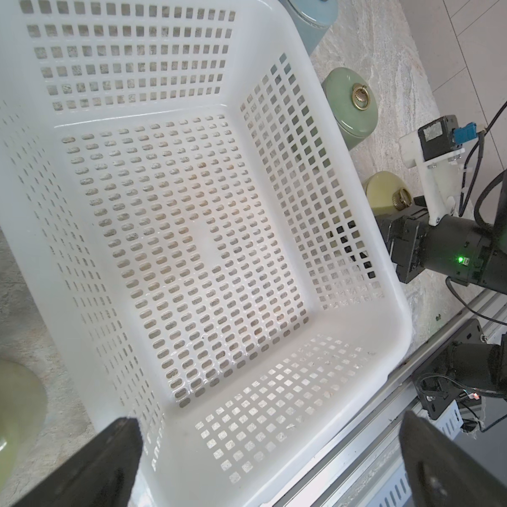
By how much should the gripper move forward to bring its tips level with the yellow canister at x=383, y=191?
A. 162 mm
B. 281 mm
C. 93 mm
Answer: B. 281 mm
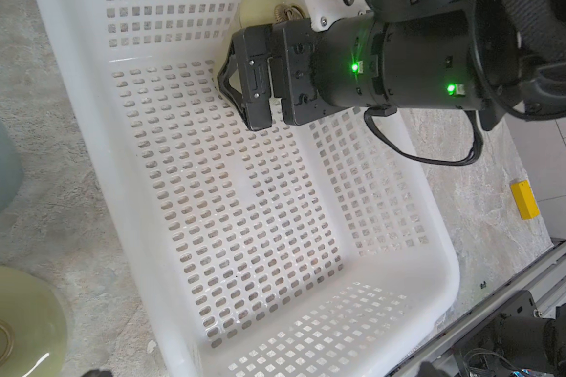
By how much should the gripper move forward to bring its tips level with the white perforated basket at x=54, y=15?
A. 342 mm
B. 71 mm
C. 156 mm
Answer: C. 156 mm
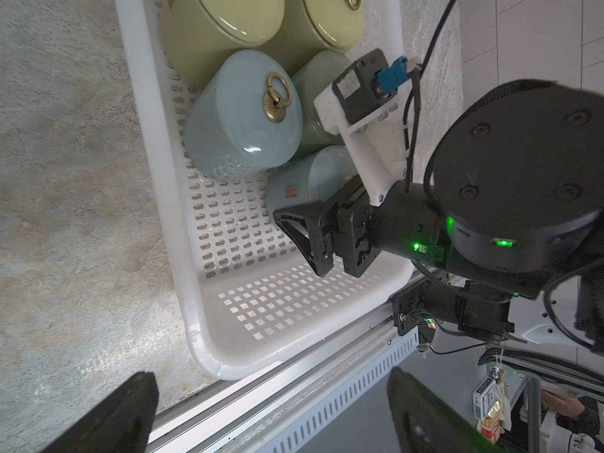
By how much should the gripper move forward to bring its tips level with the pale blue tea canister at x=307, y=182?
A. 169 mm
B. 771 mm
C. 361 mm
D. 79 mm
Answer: A. 169 mm
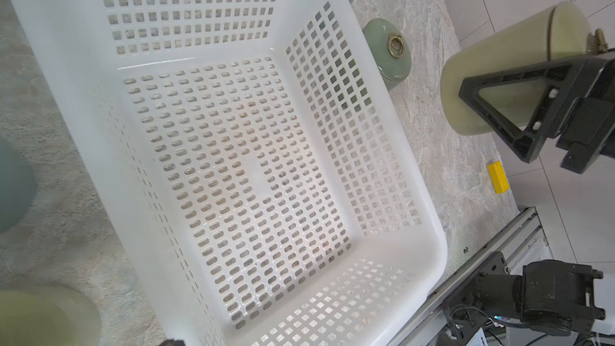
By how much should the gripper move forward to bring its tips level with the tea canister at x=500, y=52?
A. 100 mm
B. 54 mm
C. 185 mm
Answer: C. 185 mm
